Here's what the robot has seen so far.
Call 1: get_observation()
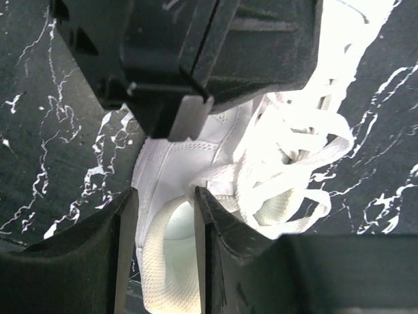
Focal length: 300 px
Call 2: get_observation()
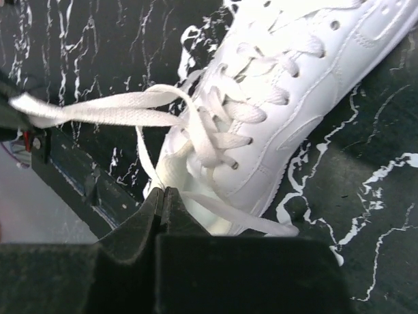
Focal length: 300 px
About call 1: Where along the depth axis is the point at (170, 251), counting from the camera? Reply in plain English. The scene depth at the point at (170, 251) is 7.7 in.
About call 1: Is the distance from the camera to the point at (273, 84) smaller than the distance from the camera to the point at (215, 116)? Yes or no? Yes
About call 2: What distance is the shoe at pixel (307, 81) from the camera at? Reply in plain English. The range from the camera to the shoe at pixel (307, 81) is 5.6 in.
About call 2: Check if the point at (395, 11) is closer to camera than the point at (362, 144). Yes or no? Yes
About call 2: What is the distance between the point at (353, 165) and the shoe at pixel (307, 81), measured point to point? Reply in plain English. The distance separating the point at (353, 165) and the shoe at pixel (307, 81) is roughly 4.1 in.
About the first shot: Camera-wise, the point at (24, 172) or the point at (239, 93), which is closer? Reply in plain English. From the camera's viewpoint, the closer of the point at (24, 172) and the point at (239, 93) is the point at (239, 93).
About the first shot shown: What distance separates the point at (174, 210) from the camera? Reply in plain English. Seen from the camera, the point at (174, 210) lies at a depth of 6.7 in.
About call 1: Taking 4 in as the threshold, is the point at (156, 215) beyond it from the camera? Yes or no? Yes
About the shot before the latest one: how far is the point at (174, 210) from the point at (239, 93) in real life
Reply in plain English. As the crow flies, the point at (239, 93) to the point at (174, 210) is 3.8 in.
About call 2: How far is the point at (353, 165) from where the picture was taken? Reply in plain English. Along the camera's viewing axis, the point at (353, 165) is 8.6 in out.
